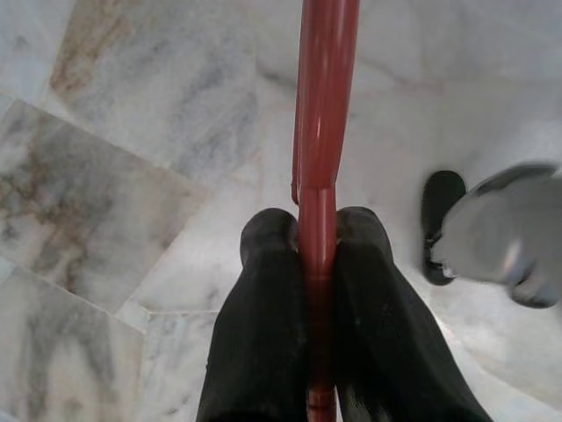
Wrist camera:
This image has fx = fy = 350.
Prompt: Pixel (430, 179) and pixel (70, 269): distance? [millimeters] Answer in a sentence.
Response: The 3D distance between pixel (430, 179) and pixel (70, 269) comes to 732 mm.

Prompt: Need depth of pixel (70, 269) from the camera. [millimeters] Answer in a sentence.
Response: Pixel (70, 269) is at a depth of 737 mm.

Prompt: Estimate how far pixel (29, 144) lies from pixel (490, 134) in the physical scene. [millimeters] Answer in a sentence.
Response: The vector from pixel (490, 134) to pixel (29, 144) has a length of 870 mm.

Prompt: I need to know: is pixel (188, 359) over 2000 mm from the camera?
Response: no

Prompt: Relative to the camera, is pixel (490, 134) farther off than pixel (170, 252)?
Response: no

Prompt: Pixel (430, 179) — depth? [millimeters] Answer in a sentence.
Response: The camera depth at pixel (430, 179) is 610 mm.

